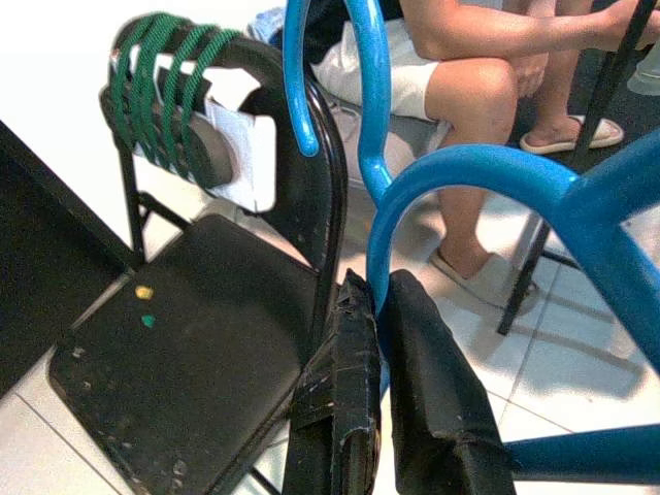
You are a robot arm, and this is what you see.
(1) How far away does the spot at pixel (268, 98) sit from the point where this was shot? Report lengths in centimetres.
Solution: 41.5 cm
(2) How far away does the spot at pixel (429, 235) sit from the point where this was shot? Report lengths in centimetres.
Solution: 102.0 cm
(3) How far away does the spot at pixel (530, 387) sit from the point where this was shot? Report lengths in centimetres.
Solution: 80.2 cm
(4) How far away does the spot at pixel (581, 461) sit from the point where this was shot? Report lengths in centimetres.
Solution: 6.6 cm
(5) How far away does the spot at pixel (368, 317) sit from the point where this was shot? Report lengths in centimetres.
Solution: 8.0 cm
(6) How far away does the spot at pixel (513, 363) sit from the point where this was shot? Report lengths in centimetres.
Solution: 83.0 cm
